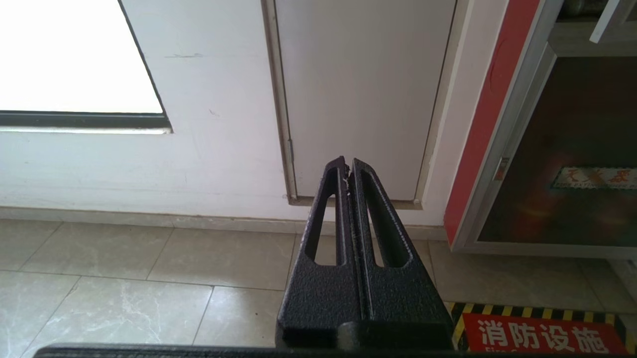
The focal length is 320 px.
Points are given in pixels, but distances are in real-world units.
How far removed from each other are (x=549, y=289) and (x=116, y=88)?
1.81m

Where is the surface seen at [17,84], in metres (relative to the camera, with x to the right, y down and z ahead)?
(-1.151, -0.373, 1.234)

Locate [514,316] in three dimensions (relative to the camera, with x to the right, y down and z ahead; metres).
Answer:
(0.720, 0.494, 1.181)

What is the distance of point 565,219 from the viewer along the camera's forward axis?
1.07 metres

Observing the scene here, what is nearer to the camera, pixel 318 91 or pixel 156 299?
pixel 318 91

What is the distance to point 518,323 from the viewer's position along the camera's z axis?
116.0 cm

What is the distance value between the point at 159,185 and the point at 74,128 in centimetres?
38.0

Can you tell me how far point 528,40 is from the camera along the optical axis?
0.73 m

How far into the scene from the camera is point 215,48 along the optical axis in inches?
39.05

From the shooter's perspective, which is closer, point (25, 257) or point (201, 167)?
point (201, 167)

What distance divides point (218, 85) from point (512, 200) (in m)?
1.02

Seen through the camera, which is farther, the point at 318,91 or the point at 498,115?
the point at 318,91

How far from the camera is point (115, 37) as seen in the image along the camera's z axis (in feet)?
3.50

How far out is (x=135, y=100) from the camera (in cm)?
122.5

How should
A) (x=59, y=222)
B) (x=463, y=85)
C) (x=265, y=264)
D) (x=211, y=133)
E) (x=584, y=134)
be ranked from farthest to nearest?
1. (x=59, y=222)
2. (x=265, y=264)
3. (x=211, y=133)
4. (x=463, y=85)
5. (x=584, y=134)

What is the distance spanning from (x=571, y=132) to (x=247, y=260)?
1228 mm

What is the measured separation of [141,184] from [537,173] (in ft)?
4.92

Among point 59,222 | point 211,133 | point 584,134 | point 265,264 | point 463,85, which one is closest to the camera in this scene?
point 584,134

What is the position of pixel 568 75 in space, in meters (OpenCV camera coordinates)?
(0.590, -0.253, 0.762)

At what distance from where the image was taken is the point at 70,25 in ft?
3.48

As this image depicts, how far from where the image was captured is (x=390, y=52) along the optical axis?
978mm

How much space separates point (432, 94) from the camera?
105.1 cm

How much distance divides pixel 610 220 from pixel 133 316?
1.74 m
